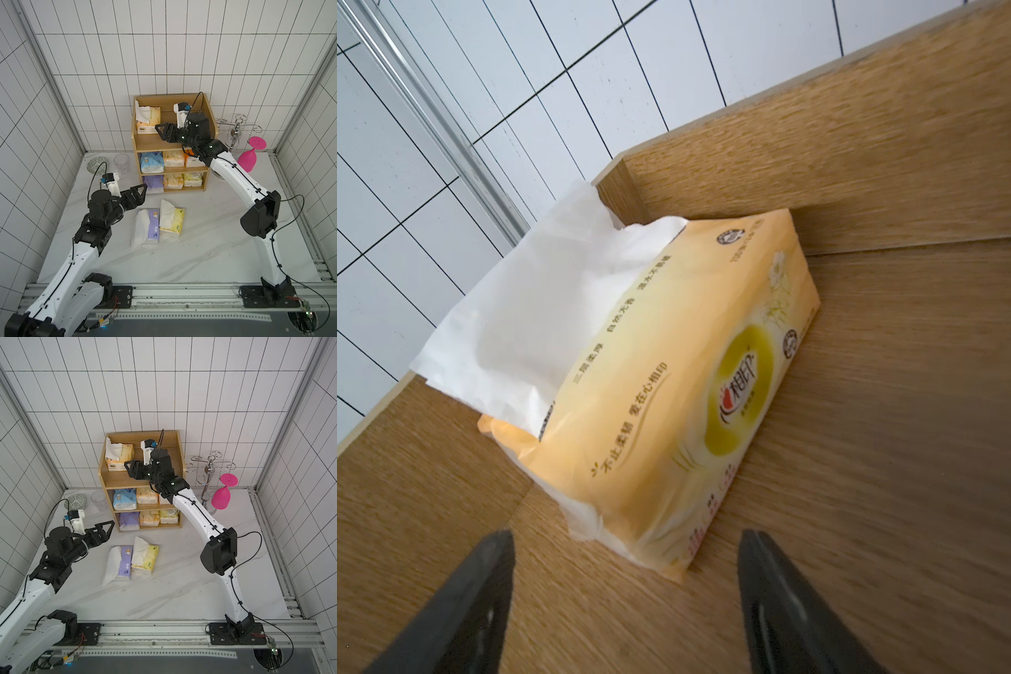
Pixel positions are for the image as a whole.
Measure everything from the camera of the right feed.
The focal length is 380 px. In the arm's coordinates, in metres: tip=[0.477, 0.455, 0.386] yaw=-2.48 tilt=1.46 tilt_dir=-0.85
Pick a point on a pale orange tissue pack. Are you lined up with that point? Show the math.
Pale orange tissue pack: at (685, 379)
Where the gripper would land if it went straight down: (693, 617)
Gap right in the image ~ 0.024 m (measured parallel to the ground, though from here the point appears left of the landing spot)
Gap up in the image ~ 0.040 m
Image right, in the arm's axes = (cos(yaw), sin(yaw)) = (cos(-2.48), sin(-2.48)) = (-0.789, -0.614)
Image up, in the arm's axes = (-sin(yaw), cos(yaw)) = (0.614, -0.789)
Move = gap right * image right + gap up * image up = 0.024 * (-0.789, -0.614) + 0.040 * (0.614, -0.789) = (0.006, -0.046) m
New position = tip + move = (0.477, 0.455) + (0.006, -0.046) = (0.483, 0.409) m
Distance to move = sqrt(0.006**2 + (-0.046)**2) = 0.046 m
Lined up (within 0.02 m)? 0.046 >= 0.02, so no
